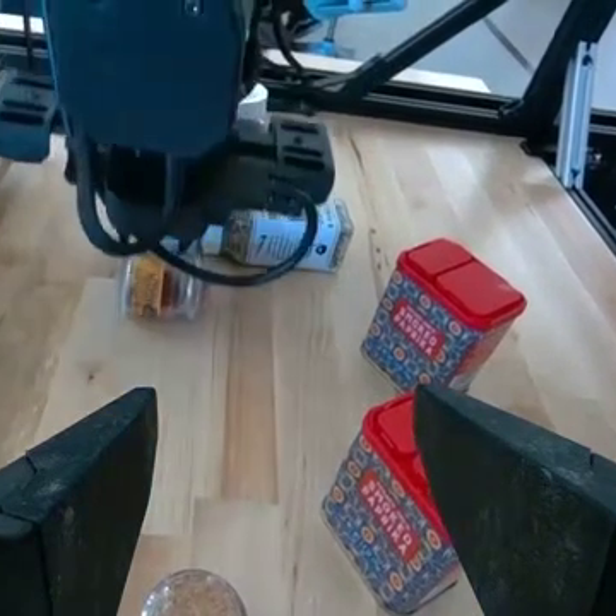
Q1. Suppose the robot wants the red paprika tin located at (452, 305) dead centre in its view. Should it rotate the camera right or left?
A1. right

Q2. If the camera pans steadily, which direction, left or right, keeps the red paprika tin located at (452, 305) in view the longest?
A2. right

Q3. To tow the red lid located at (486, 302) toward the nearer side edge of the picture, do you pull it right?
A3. yes

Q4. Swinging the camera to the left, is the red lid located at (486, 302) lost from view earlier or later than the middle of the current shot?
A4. earlier

